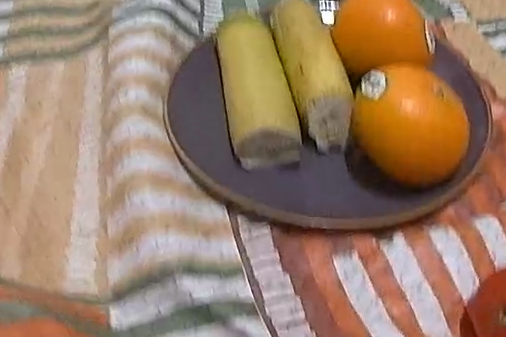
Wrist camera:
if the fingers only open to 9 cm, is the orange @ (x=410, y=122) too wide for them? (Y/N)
N
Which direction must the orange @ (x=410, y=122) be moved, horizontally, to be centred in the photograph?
left
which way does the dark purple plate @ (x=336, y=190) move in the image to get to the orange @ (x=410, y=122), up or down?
up
